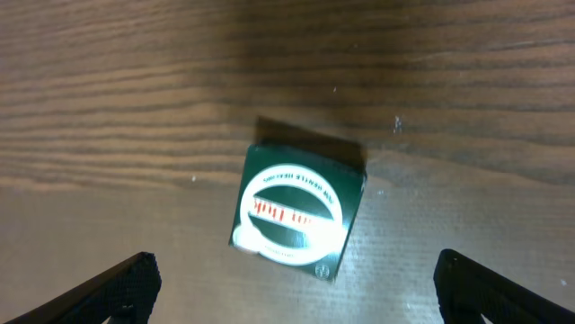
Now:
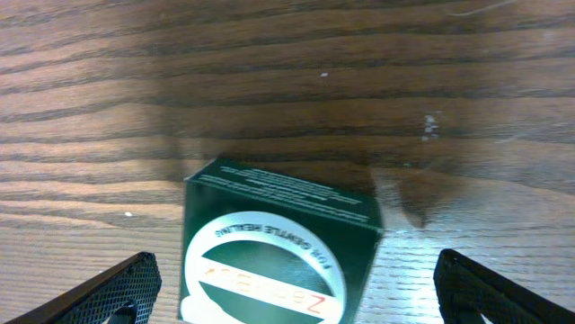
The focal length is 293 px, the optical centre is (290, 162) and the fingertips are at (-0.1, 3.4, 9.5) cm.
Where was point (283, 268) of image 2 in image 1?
[305, 203]
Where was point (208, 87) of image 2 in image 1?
[261, 95]
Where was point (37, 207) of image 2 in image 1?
[127, 173]
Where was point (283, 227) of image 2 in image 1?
[307, 175]
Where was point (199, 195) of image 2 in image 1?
[254, 157]
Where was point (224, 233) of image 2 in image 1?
[269, 179]
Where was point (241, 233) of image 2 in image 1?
[280, 179]
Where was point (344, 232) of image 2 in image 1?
[343, 179]
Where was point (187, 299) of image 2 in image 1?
[238, 228]
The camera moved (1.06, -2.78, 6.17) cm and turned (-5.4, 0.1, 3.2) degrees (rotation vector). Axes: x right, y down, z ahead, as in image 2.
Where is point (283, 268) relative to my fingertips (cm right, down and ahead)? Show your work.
Same point in image 1: (305, 203)
Lens distortion: small
Corrected for the turn = (305, 203) rotated by (5.4, -0.1, -3.2) degrees = (306, 174)
Shift in y = 174 - 268 = -94 px
Pixels from centre = 174 - 162 = 12 px
Depth = (focal length * move down - pixels from centre * move ahead) / shift = (293 * (-2.78) - 12 * 6.17) / (-94) = (-814.54 - 74.04) / (-94) = -888.58 / (-94) = 9.5 cm
Right of the camera = (x - centre x) * depth / focal length = (283 - 290) * 9.5 / 293 = -0.2 cm
Down from the camera = (y - centre y) * depth / focal length = (268 - 162) * 9.5 / 293 = 3.4 cm
From the fingertips = (right, down, depth) - fingertips = (-0.2, 3.4, 9.5) - (-0.1, 3.4, 9.5) = (-0.1, 0.0, 0.0) cm
Between the fingers? yes
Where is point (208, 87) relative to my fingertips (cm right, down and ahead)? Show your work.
Same point in image 1: (261, 95)
Lens distortion: small
Corrected for the turn = (261, 95) rotated by (5.4, -0.1, -3.2) degrees = (255, 67)
Shift in x = 255 - 208 = 47 px
Pixels from centre = 255 - 290 = -35 px
Depth = (focal length * move right - pixels from centre * move ahead) / shift = (293 * 1.06 - (-35) * 6.17) / 47 = (310.58 - (-215.95)) / 47 = 526.53 / 47 = 11.2 cm
Right of the camera = (x - centre x) * depth / focal length = (208 - 290) * 11.2 / 293 = -3.1 cm
Down from the camera = (y - centre y) * depth / focal length = (87 - 162) * 11.2 / 293 = -2.9 cm
From the fingertips = (right, down, depth) - fingertips = (-3.1, -2.9, 11.2) - (-0.1, 3.4, 9.5) = (-3.0, -6.3, 1.7) cm
Between the fingers? no
